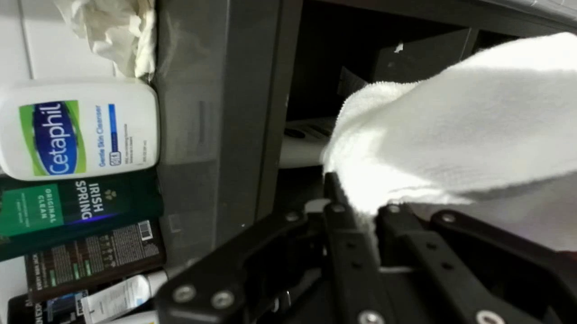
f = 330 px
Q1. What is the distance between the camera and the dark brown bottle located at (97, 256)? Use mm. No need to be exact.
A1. Approximately 379mm.

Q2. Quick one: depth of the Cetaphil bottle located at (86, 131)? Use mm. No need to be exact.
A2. Approximately 321mm.

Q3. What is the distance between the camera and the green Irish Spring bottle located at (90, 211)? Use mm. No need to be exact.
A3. Approximately 351mm.

